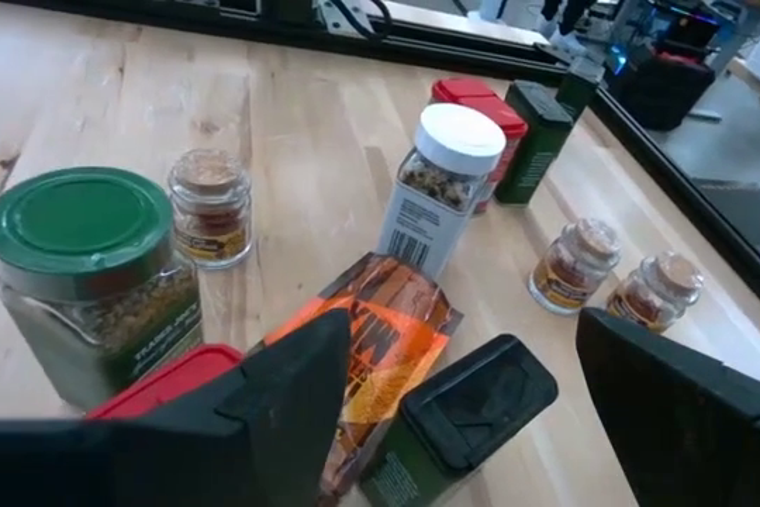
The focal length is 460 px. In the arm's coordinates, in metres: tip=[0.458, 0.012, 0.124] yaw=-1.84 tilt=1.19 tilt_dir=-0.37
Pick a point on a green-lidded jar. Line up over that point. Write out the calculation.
Green-lidded jar: at (90, 275)
Spot straight below the gripper: (411, 436)
Error right in the picture ≈ -0.097 m
Error up in the picture ≈ 0.016 m
Picture right, in the arm's axes = (cos(yaw), sin(yaw)) = (cos(-1.84), sin(-1.84)) = (-0.266, -0.964)
Picture up, in the arm's axes = (-sin(yaw), cos(yaw)) = (0.964, -0.266)
Move = error right · picture right + error up · picture up = -0.097 · (-0.266, -0.964) + 0.016 · (0.964, -0.266) = (0.041, 0.089) m
Target = tip + move = (0.458, 0.012) + (0.041, 0.089) = (0.499, 0.101) m
Length of the move = √(0.041² + 0.089²) = 0.098 m
Lined up already (within 0.02 m)? 0.098 ≥ 0.02, so no
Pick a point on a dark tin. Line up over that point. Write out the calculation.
Dark tin: at (460, 414)
Spot straight below the gripper: (411, 436)
Error right in the picture ≈ 0.016 m
Error up in the picture ≈ 0.006 m
Picture right, in the arm's axes = (cos(yaw), sin(yaw)) = (cos(-1.84), sin(-1.84)) = (-0.266, -0.964)
Picture up, in the arm's axes = (-sin(yaw), cos(yaw)) = (0.964, -0.266)
Move = error right · picture right + error up · picture up = 0.016 · (-0.266, -0.964) + 0.006 · (0.964, -0.266) = (0.002, -0.017) m
Target = tip + move = (0.458, 0.012) + (0.002, -0.017) = (0.460, -0.005) m
Length of the move = √(0.002² + (-0.017)²) = 0.017 m
Lined up already (within 0.02 m)? 0.017 < 0.02, so yes
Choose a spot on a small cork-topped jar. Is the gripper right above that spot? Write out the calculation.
Small cork-topped jar: at (210, 209)
Spot straight below the gripper: (411, 436)
Error right in the picture ≈ -0.102 m
Error up in the picture ≈ 0.114 m
Picture right, in the arm's axes = (cos(yaw), sin(yaw)) = (cos(-1.84), sin(-1.84)) = (-0.266, -0.964)
Picture up, in the arm's axes = (-sin(yaw), cos(yaw)) = (0.964, -0.266)
Move = error right · picture right + error up · picture up = -0.102 · (-0.266, -0.964) + 0.114 · (0.964, -0.266) = (0.137, 0.068) m
Target = tip + move = (0.458, 0.012) + (0.137, 0.068) = (0.595, 0.080) m
Length of the move = √(0.137² + 0.068²) = 0.153 m
Lined up (within 0.02 m)? 0.153 ≥ 0.02, so no
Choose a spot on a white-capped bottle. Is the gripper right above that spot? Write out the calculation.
White-capped bottle: at (438, 183)
Spot straight below the gripper: (411, 436)
Error right in the picture ≈ 0.008 m
Error up in the picture ≈ 0.122 m
Picture right, in the arm's axes = (cos(yaw), sin(yaw)) = (cos(-1.84), sin(-1.84)) = (-0.266, -0.964)
Picture up, in the arm's axes = (-sin(yaw), cos(yaw)) = (0.964, -0.266)
Move = error right · picture right + error up · picture up = 0.008 · (-0.266, -0.964) + 0.122 · (0.964, -0.266) = (0.115, -0.040) m
Target = tip + move = (0.458, 0.012) + (0.115, -0.040) = (0.573, -0.028) m
Length of the move = √(0.115² + (-0.040)²) = 0.122 m
Lined up (within 0.02 m)? 0.122 ≥ 0.02, so no
